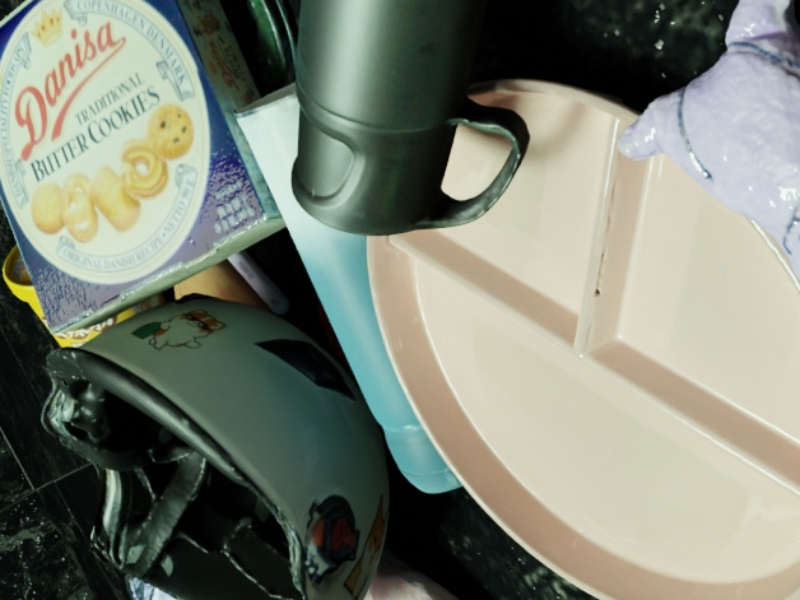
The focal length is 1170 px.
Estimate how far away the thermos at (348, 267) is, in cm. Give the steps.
Opposite edges: (265, 99), (444, 492)
Physical size across the view ≈ 21.6 cm
Size in pixels = √((444 − 265)² + (492 − 99)²) = 432 px
Depth = focal length × physical size ÷ size in pixels = 1170 × 21.6 ÷ 432 = 58.5 cm
